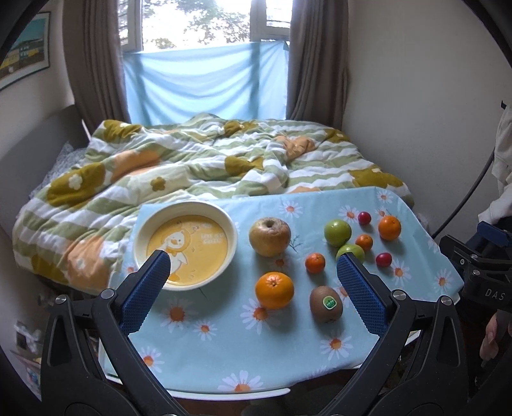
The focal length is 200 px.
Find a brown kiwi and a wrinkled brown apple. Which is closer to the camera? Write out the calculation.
Brown kiwi: at (326, 305), depth ≈ 24.1 cm
Wrinkled brown apple: at (269, 234), depth ≈ 31.1 cm
Compare the depths: 24.1 < 31.1
Answer: brown kiwi
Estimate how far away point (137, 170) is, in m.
0.79
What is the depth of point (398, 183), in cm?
63.6
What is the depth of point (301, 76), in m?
1.24
